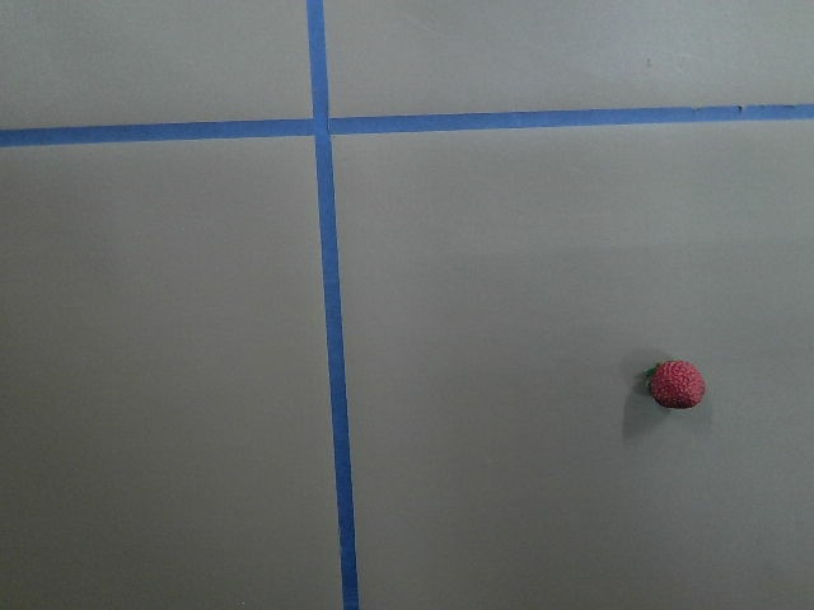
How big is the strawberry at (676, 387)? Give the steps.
True span ≈ 3.0 cm
Edge pixels: (671, 361), (681, 408)
Apparent span = √((681 − 671)² + (408 − 361)²) = 48 px
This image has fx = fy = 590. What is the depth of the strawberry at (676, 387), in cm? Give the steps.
Distance = focal length × true span ÷ apparent span = 590 × 3.0 ÷ 48 = 36.9 cm
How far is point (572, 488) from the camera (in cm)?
38.1
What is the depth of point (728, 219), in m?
0.38
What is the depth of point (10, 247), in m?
0.34
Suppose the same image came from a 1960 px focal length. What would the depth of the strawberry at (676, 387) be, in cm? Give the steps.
Distance = focal length × true span ÷ apparent span = 1960 × 3.0 ÷ 48 = 122.5 cm
